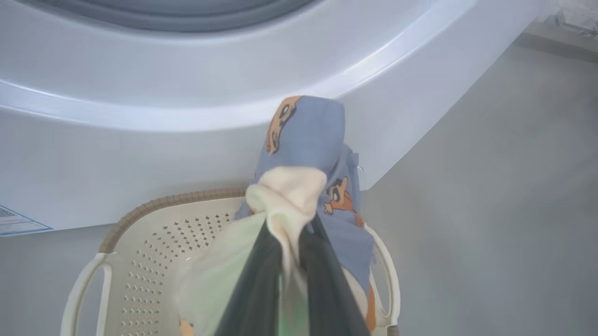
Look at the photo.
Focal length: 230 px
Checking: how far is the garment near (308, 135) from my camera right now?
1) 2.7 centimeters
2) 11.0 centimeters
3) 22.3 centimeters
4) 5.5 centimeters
2) 11.0 centimeters
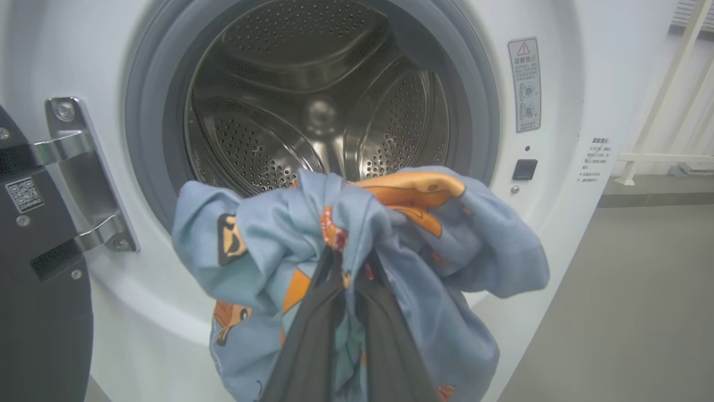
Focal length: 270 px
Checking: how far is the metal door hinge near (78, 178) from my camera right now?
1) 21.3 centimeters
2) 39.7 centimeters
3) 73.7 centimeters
1) 21.3 centimeters
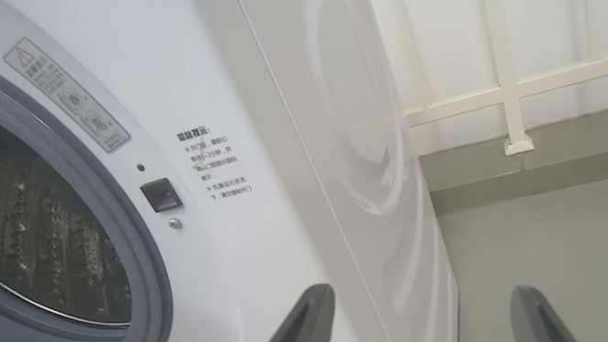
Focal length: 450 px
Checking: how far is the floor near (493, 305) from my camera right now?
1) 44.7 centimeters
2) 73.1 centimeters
2) 73.1 centimeters
